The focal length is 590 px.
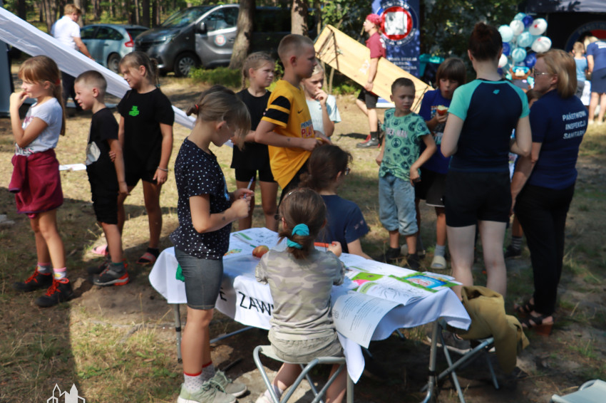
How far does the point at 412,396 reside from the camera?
336 cm

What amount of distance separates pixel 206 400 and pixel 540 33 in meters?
12.5

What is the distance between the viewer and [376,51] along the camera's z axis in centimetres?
948

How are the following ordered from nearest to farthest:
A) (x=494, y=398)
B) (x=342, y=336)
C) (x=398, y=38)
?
(x=342, y=336)
(x=494, y=398)
(x=398, y=38)

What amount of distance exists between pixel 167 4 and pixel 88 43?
30851 millimetres

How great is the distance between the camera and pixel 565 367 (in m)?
3.71

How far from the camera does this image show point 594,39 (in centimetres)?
1210

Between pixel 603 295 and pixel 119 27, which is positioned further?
pixel 119 27

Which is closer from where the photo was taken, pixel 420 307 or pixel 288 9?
pixel 420 307

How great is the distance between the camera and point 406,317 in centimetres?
279

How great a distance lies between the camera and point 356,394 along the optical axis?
3354mm

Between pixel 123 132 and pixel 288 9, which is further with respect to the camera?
pixel 288 9

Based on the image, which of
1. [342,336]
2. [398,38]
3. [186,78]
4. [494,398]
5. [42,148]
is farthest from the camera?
[186,78]

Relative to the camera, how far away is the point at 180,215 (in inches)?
119

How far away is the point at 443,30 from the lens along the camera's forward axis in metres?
14.2

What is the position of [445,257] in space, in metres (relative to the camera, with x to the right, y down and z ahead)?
(1.30, 0.51, 5.40)

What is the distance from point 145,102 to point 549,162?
118 inches

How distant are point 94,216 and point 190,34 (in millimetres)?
10558

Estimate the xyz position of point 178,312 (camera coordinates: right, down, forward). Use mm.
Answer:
(-757, 675, 3629)

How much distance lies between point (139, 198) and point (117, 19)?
3846 centimetres

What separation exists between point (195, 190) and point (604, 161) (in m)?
8.38

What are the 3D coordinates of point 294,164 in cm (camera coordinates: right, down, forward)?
(-6, -24, 396)

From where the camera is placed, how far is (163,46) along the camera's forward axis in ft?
51.1
